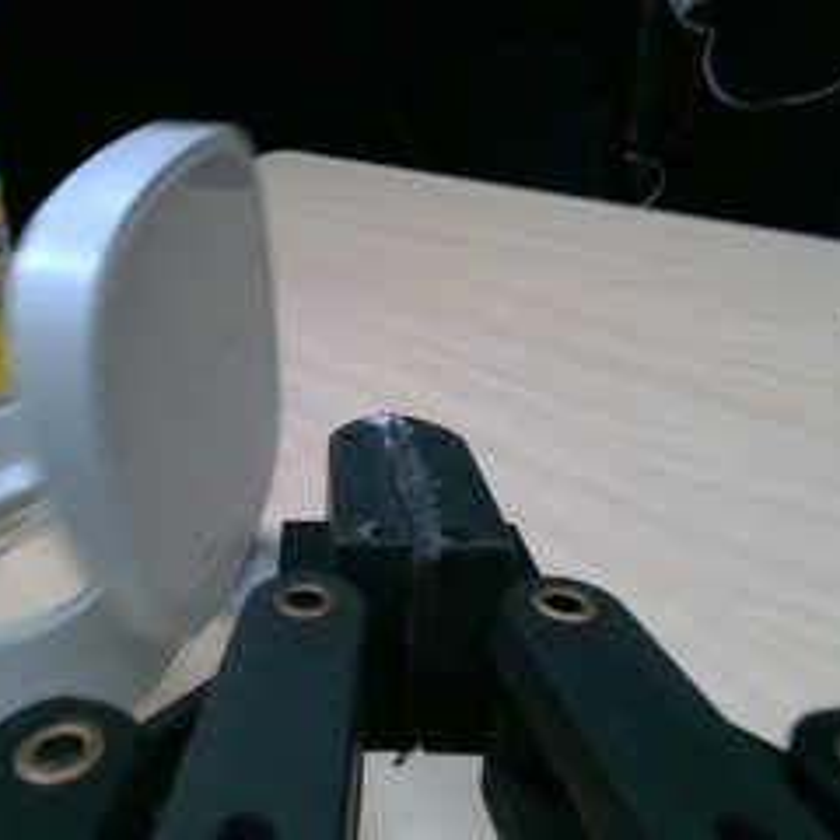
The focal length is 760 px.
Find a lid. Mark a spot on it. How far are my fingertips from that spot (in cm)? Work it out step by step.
Where the fingertips would meet: pixel (374, 464), depth ≈ 11.2 cm
Lid: pixel (138, 292), depth ≈ 10.9 cm
Forward = object depth − fingertip depth = 10.9 − 11.2 = -0.3 cm
Right of the fingertips ≈ -3.4 cm
Down from the fingertips ≈ -2.5 cm
Straight-line distance = √(forward² + right² + down²) = √((-0.3)² + (-3.4)² + (-2.5)²) = 4.2 cm
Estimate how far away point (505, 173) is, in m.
1.489
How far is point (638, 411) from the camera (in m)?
0.340
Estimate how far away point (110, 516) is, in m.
0.110
